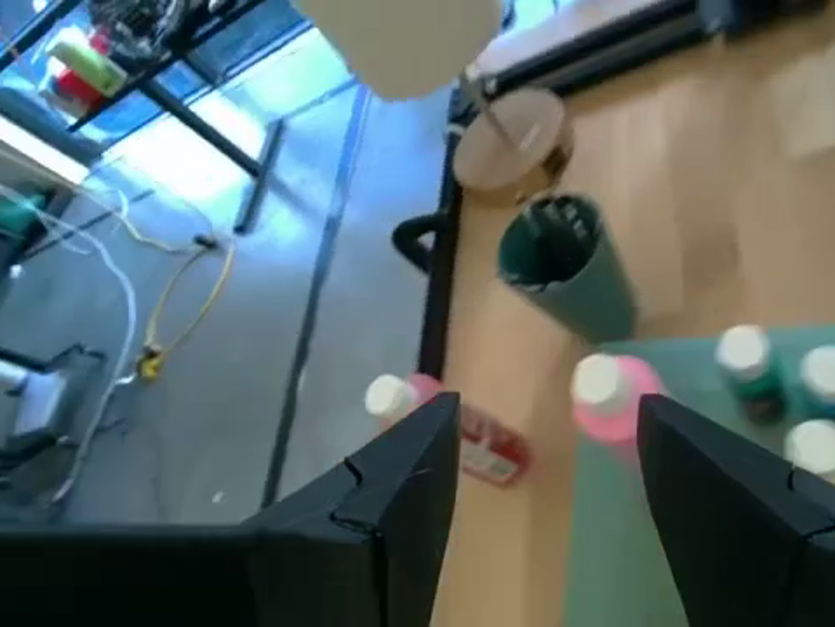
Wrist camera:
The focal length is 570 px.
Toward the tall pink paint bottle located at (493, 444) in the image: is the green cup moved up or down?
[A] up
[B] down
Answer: [B] down
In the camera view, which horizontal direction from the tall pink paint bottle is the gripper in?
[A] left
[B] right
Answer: [B] right
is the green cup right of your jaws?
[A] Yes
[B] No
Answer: [A] Yes
